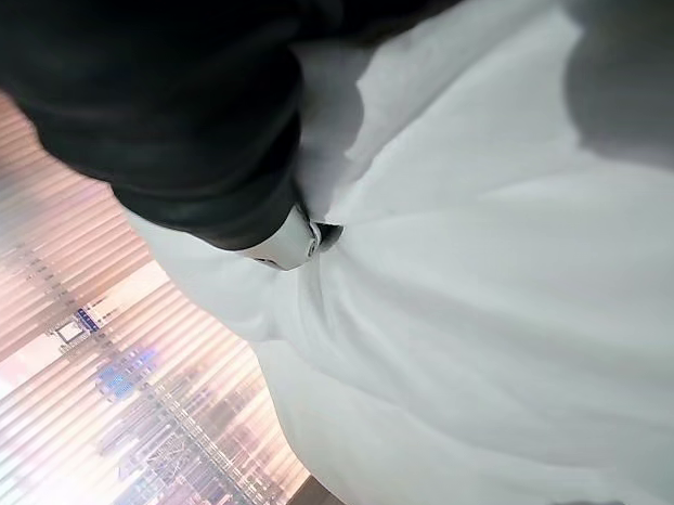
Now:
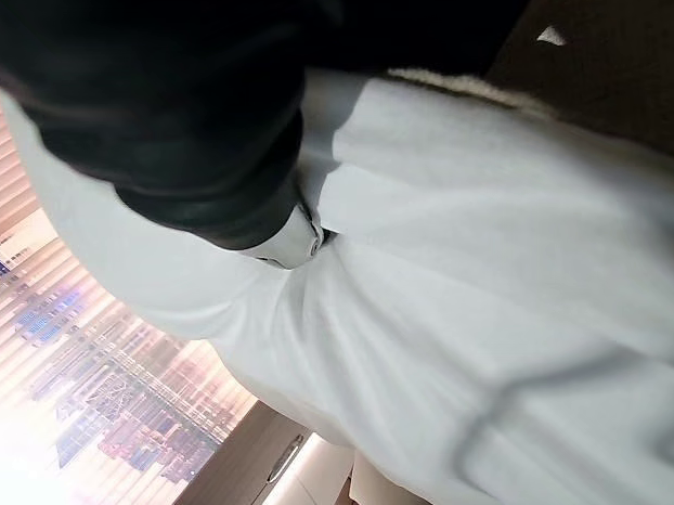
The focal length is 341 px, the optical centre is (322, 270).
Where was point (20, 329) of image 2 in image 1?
[99, 384]
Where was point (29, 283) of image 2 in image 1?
[114, 340]
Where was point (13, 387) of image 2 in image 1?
[85, 440]
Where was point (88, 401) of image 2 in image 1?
[148, 461]
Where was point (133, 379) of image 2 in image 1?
[191, 441]
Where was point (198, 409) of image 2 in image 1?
[249, 479]
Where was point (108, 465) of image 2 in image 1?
out of view
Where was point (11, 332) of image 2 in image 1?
[91, 386]
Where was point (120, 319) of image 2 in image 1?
[186, 377]
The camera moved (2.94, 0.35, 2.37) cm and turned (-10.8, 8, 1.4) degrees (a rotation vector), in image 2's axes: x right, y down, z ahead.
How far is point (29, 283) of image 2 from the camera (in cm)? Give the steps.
Same point in image 1: (114, 340)
Lens distortion: small
Corrected for the turn = (114, 340) rotated by (10.8, -8, -1.4) degrees = (49, 284)
Disparity in x = 49 - 29 = 20 px
Pixels from centre = 49 - 322 = -273 px
Depth = (focal length * move right - pixels from centre * move ahead) / disparity = (341 * 2.94 - (-273) * 2.37) / 20 = (1002.54 - (-647.01)) / 20 = 1649.55 / 20 = 82.5 cm
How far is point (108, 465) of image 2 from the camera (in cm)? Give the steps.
Same point in image 1: out of view, so can't triangulate
Depth: about 91.7 cm
